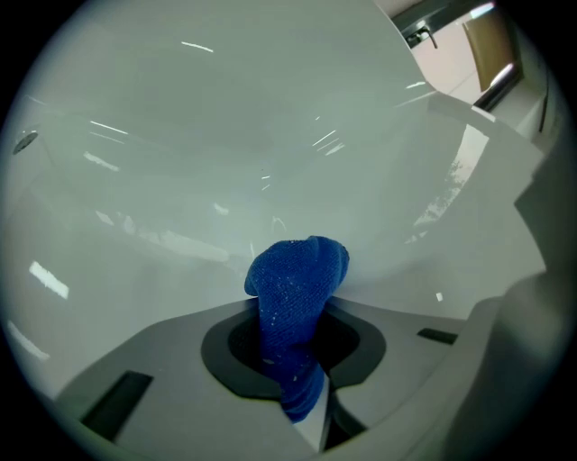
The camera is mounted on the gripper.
How far from the camera would you say the blue cloth at pixel <297, 289> is (cm)? Number only.
8.0
the depth at pixel <297, 314> (cm)? Number only.
7.4
What's the depth of pixel <287, 260> in this frame (cm)? Number only.
8.9
distance from camera to pixel <277, 266> (cm)? Number only.
8.7
Any idea how far pixel <284, 257> is from pixel <297, 314> (cm)? Number only.
3.8
Looking at this photo, what's the depth of pixel <306, 286> (cm)? Number only.
8.0
Please tell me the depth of pixel <312, 266> as seen from the camera. (in cm) Number only.
8.6
Please report the distance between the lens and pixel <284, 257>. (in cm) Number only.
9.0
